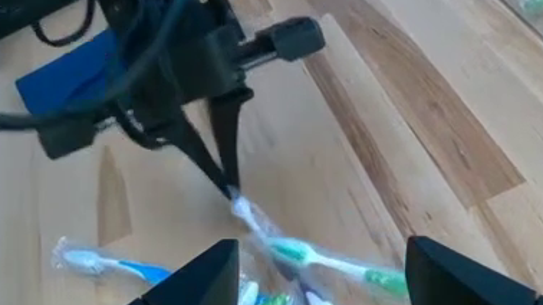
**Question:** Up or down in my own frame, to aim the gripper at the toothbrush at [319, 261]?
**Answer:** down

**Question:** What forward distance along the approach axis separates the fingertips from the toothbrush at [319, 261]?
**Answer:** 17.2 cm

